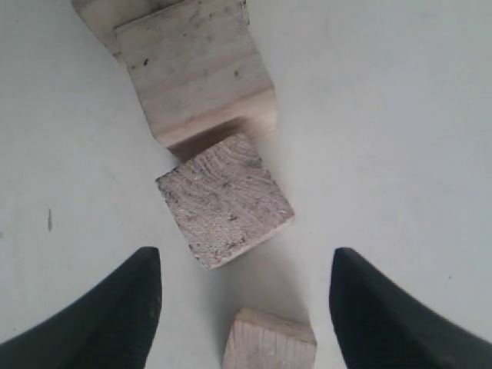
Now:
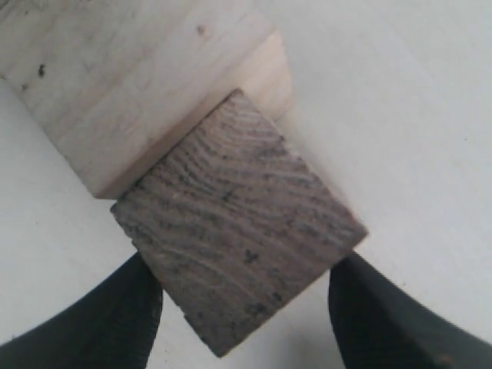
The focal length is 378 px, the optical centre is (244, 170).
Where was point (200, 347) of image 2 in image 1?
[181, 250]
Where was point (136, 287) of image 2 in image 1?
on the gripper
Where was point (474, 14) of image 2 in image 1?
[396, 98]
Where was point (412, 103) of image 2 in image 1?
[347, 138]
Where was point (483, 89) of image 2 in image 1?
[388, 142]
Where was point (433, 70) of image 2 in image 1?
[364, 123]
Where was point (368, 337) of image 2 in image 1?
on the gripper
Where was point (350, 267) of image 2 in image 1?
on the gripper
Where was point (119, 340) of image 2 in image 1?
on the gripper
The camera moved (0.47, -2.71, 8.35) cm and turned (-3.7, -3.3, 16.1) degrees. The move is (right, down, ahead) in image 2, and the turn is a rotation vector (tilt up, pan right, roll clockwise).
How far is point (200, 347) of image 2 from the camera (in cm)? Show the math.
Match in image 1: (181, 250)
Lens distortion: small
With the camera's turn undone = (181, 250) rotated by (3.7, 3.3, -16.1) degrees = (224, 236)
Disparity in y = 236 - 347 = -111 px
Pixels from centre = 236 - 170 = 66 px
Depth = (focal length · move down - pixels from centre · move ahead) / disparity = (378 · (-2.71) - 66 · 8.35) / (-111) = (-1024.38 - 551.1) / (-111) = -1575.48 / (-111) = 14.2 cm
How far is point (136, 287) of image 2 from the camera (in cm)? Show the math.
Match in image 1: it moves with the camera, so can't triangulate
Estimated depth ≈ 9.3 cm
